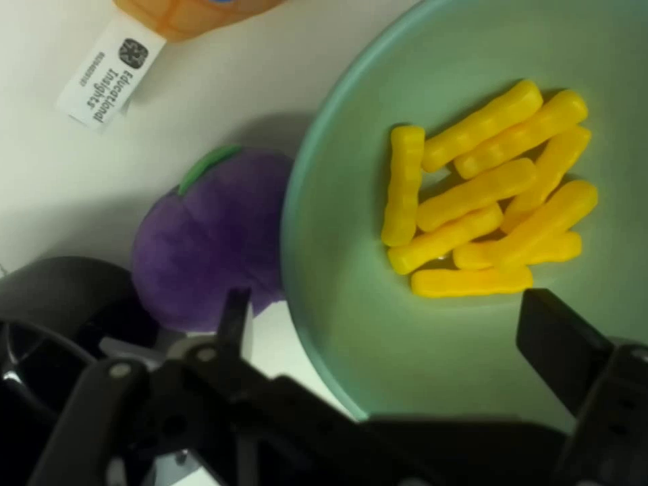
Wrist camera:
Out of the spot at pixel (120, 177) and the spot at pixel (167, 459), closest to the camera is the spot at pixel (167, 459).
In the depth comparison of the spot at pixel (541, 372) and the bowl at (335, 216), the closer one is the spot at pixel (541, 372).
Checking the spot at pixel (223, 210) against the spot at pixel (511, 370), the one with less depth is the spot at pixel (223, 210).
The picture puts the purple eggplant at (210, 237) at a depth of 18.5 centimeters.
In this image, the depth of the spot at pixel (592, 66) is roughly 19.3 centimeters.
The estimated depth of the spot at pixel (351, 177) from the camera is 20.6 centimeters.
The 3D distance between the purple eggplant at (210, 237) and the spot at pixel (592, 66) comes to 15.7 centimeters.
